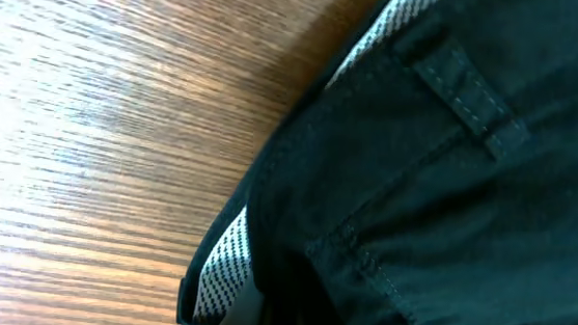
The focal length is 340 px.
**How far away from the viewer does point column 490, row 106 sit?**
9.4cm from the camera.

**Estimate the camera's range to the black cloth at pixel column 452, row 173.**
I'd estimate 10.5cm.

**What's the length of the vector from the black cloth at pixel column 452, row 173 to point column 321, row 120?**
Approximately 4.8cm.

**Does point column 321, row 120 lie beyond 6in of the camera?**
No

